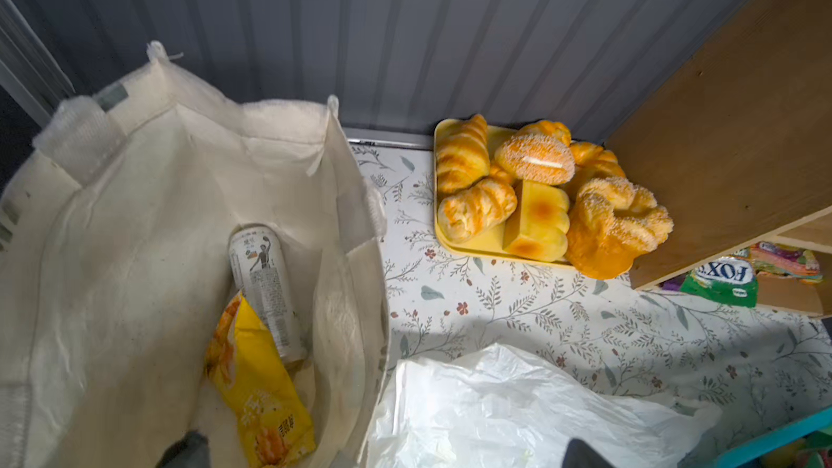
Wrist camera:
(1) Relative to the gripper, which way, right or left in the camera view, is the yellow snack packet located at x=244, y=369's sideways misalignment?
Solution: left
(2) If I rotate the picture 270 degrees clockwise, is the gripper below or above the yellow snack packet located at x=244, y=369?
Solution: above
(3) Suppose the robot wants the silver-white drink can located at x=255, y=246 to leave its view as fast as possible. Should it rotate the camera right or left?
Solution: right
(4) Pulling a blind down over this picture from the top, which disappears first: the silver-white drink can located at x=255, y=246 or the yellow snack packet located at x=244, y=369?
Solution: the silver-white drink can
